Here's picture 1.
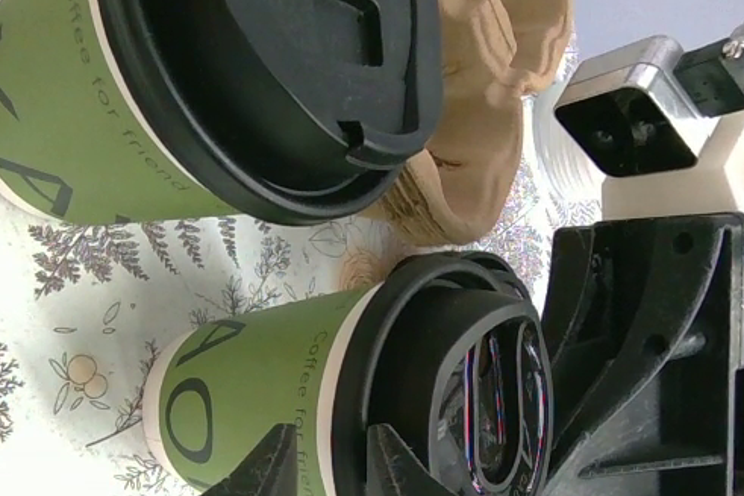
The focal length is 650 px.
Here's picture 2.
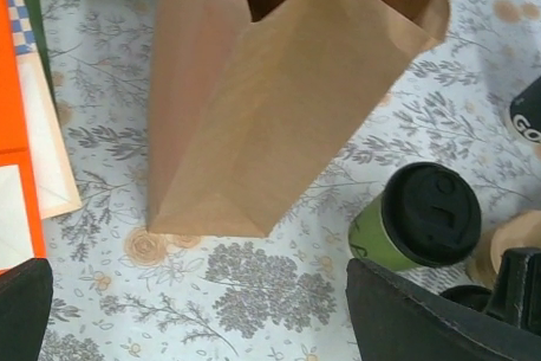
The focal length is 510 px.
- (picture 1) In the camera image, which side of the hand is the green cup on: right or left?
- Left
